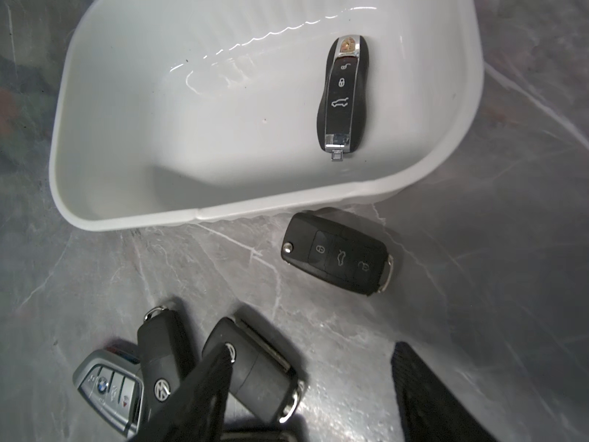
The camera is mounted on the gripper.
(1) Estimate how far from the lens the surface at 388,406 is. In centimetres, please.
Solution: Roughly 14.3 cm from the viewpoint.
(2) the depth at the surface at 293,69? In centimetres, please.
Solution: 18.9 cm or so.
(3) Say which is nearer to the lens: the surface at 110,388 or the surface at 317,395.
Solution: The surface at 317,395 is closer.
(4) What's the depth to the surface at 107,314? In centimetres, please.
Solution: Its depth is about 21.8 cm.
(5) If I drew a straight line from the surface at 388,406 to the surface at 497,338, how long would it be? In centimetres, please.
Solution: Estimated: 7.0 cm.
